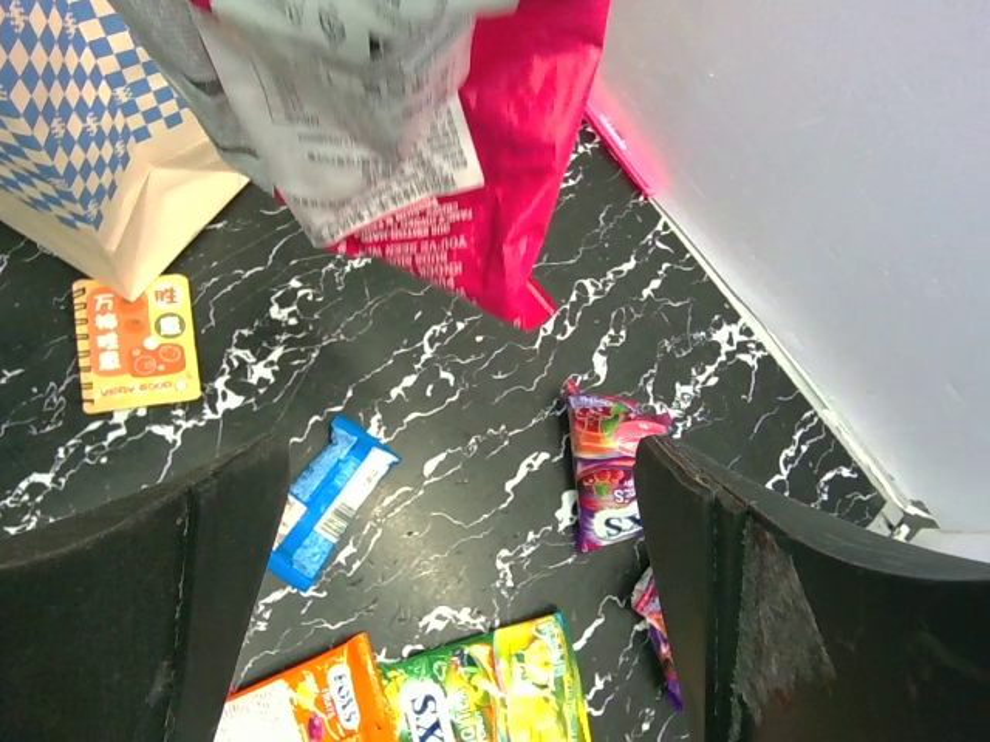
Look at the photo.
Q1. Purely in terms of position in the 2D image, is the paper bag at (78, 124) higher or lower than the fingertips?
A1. In the 2D image, the paper bag at (78, 124) appears higher than the fingertips.

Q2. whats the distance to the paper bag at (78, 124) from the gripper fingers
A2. I estimate 12.7in.

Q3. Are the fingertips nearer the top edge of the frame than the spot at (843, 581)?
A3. Yes.

